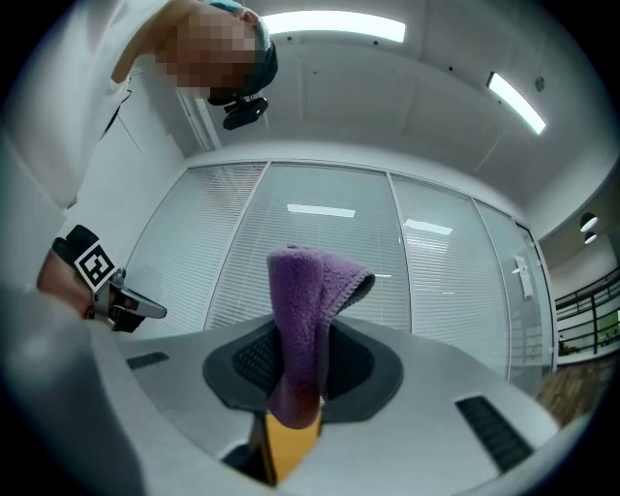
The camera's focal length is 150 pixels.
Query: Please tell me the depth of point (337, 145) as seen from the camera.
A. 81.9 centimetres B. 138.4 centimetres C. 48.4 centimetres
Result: B.
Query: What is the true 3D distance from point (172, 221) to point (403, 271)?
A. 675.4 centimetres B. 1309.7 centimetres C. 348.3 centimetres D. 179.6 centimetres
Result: D.
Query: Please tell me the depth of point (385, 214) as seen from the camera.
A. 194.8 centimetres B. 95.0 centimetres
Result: B.
